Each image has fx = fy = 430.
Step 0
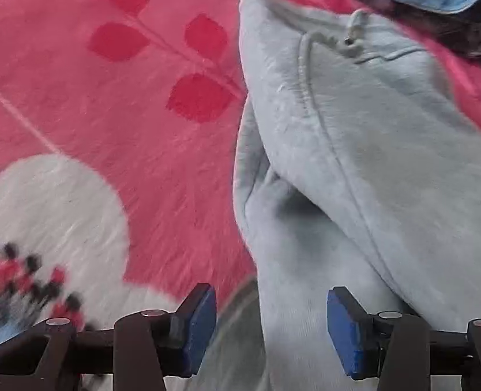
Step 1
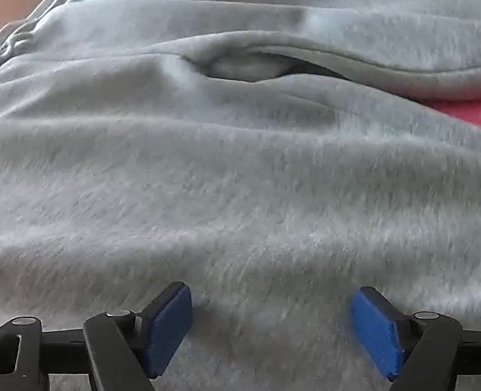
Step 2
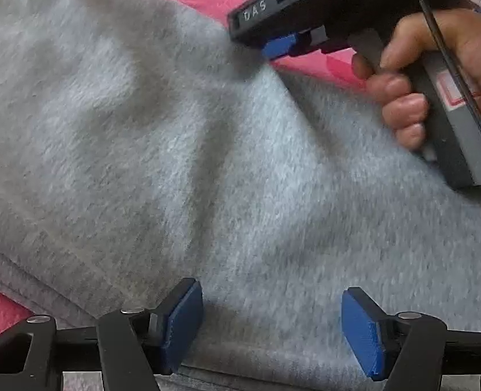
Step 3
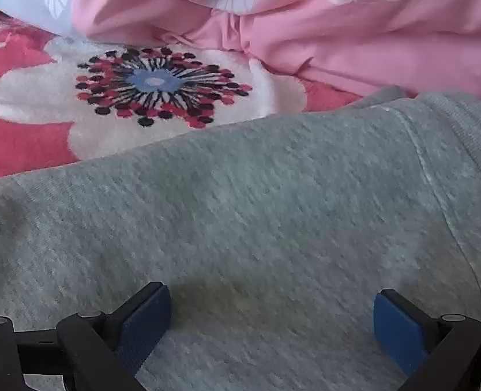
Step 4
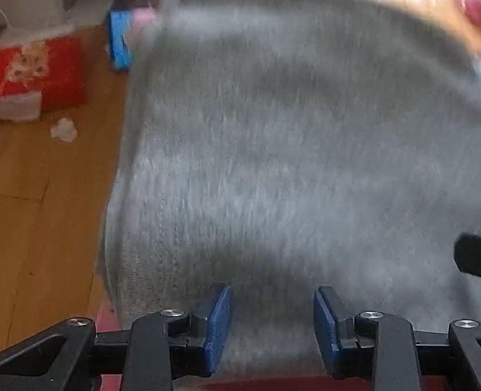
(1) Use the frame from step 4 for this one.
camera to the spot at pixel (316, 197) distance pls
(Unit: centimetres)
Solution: Approx. 18.6 cm.
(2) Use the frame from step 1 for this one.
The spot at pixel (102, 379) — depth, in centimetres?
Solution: Approx. 7.3 cm.
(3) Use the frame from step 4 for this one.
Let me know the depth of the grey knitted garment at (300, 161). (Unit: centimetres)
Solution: Approx. 19.5 cm.
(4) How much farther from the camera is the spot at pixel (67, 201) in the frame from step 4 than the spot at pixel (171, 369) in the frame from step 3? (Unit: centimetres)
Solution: 58.7 cm.
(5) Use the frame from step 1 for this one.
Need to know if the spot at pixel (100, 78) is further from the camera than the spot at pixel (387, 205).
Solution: Yes.
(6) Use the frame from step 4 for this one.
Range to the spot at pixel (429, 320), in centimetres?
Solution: Approx. 15.8 cm.
